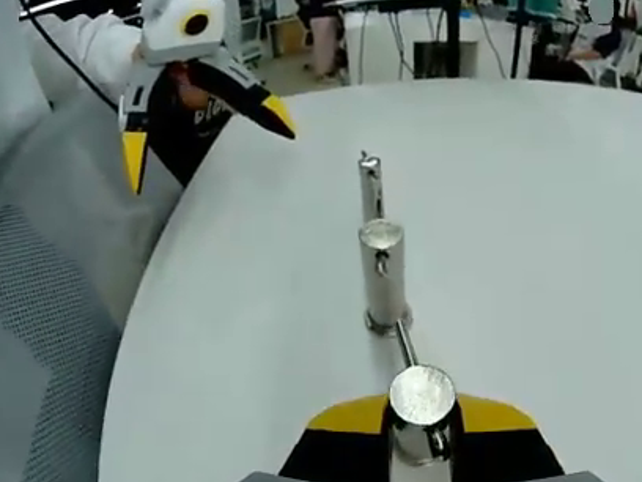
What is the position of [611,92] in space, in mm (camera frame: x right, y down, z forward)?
(605, -346, 464)

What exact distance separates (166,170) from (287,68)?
15.334 feet

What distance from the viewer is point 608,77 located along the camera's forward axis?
1461 millimetres

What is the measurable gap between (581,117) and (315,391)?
1.673ft

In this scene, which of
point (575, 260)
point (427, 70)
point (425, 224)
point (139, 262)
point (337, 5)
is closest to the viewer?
point (575, 260)

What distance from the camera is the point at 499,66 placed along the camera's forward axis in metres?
1.673

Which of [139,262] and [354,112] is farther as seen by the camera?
[354,112]

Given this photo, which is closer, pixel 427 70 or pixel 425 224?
pixel 425 224

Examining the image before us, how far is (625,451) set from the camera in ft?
0.275

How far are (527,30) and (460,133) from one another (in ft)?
6.641

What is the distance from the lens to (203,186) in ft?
1.171

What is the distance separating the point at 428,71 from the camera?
197.9 centimetres

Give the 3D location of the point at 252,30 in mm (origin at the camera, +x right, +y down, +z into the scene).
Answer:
(-1300, -3280, 4490)

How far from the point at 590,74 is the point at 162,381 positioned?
8.577 feet

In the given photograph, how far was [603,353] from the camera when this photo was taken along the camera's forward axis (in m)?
0.127

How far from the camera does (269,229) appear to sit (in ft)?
0.888

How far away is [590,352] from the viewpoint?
0.131 meters

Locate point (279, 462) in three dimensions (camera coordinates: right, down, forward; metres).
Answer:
(-0.027, 0.104, 0.135)

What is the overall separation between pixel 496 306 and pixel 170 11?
0.341 m

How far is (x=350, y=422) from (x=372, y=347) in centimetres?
8.5

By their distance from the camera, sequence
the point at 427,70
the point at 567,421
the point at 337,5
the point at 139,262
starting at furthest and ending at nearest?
the point at 427,70 → the point at 337,5 → the point at 139,262 → the point at 567,421

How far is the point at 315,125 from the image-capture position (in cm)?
42.8

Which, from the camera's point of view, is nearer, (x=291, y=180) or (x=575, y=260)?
(x=575, y=260)
